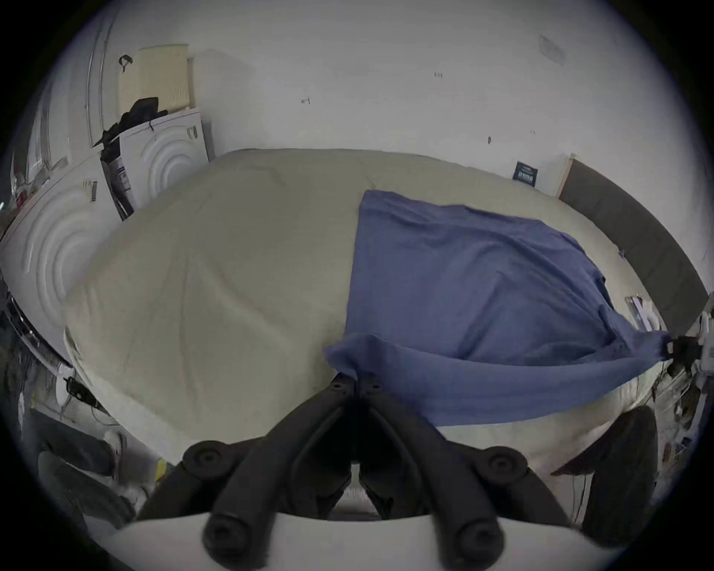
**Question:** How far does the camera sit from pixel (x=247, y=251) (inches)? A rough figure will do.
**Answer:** The camera is 11 in from pixel (x=247, y=251).

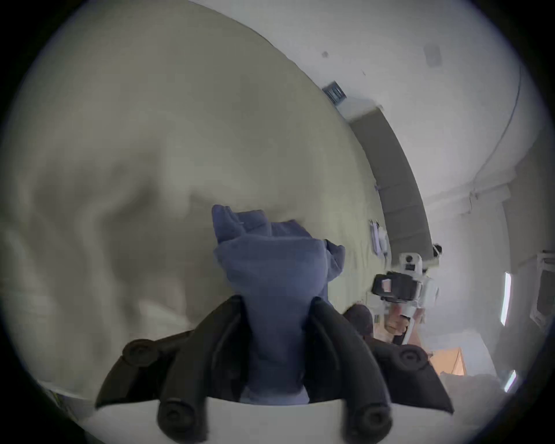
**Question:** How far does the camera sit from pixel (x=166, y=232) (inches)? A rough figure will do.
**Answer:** The camera is 4 in from pixel (x=166, y=232).

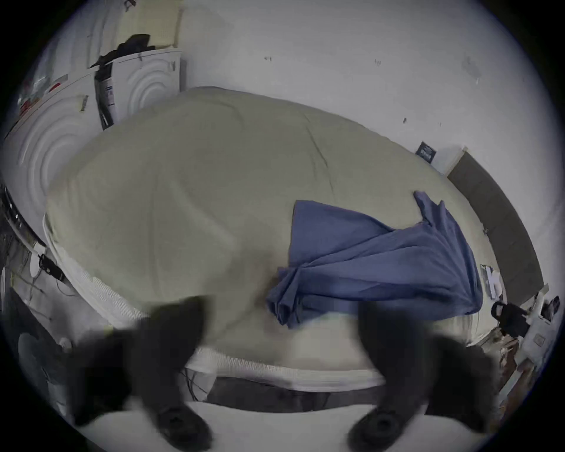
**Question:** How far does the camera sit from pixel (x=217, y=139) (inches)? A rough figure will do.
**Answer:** The camera is 12 in from pixel (x=217, y=139).

